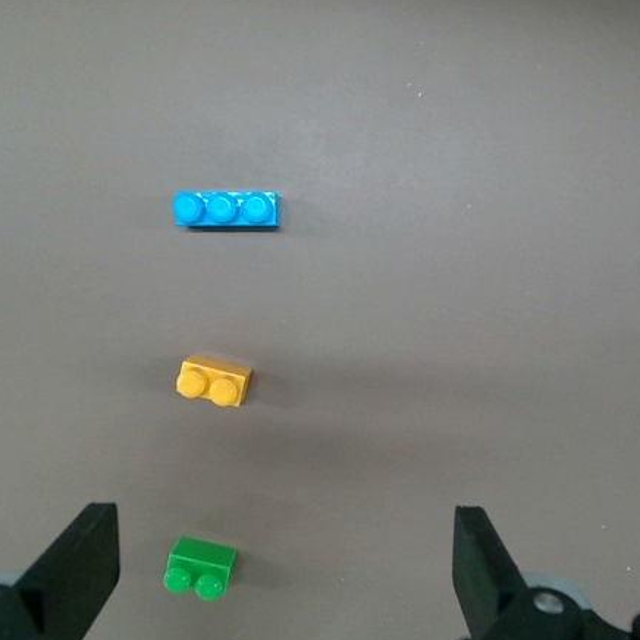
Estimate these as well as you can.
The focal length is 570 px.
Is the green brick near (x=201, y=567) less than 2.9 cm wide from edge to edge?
No

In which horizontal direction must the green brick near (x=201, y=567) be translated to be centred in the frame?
Right

